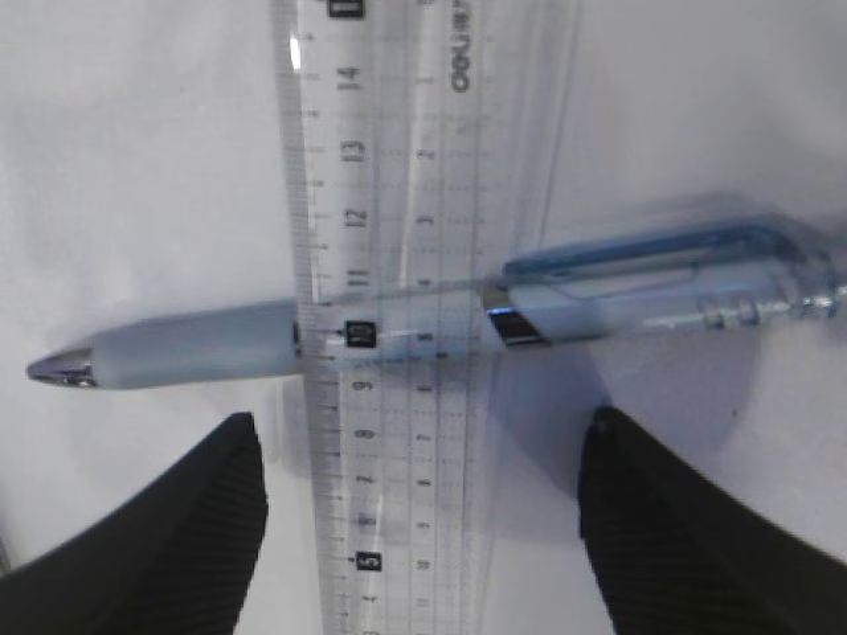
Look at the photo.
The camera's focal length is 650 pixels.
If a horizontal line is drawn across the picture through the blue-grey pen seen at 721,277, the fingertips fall below it.
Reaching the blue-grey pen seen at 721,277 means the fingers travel 4.6 centimetres to the right, 3.4 centimetres up and 0.9 centimetres back.
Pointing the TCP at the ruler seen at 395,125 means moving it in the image up.
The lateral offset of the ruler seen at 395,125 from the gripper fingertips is 0.4 centimetres to the left.
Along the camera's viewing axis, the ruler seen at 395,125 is 10.3 centimetres out.
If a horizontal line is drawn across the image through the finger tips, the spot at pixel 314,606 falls below it.
